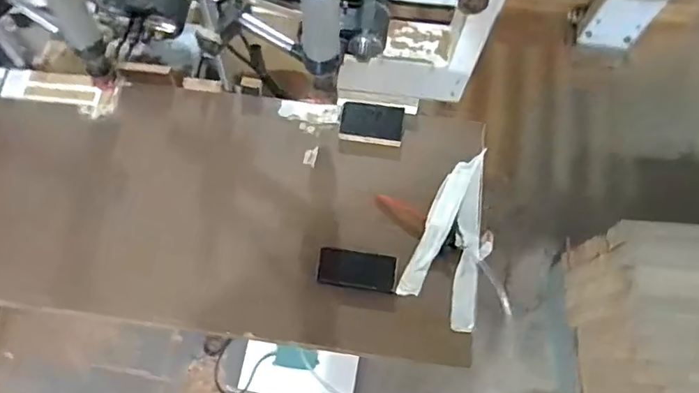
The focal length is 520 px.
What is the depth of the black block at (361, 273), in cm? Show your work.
Edge pixels: (317, 264), (395, 276)
Real span: about 10.9 cm
Apparent span = sqrt((395 - 317)^2 + (276 - 264)^2) = 79 px
Depth = focal length * real span / apparent span = 520 * 10.9 / 79 = 71.7 cm
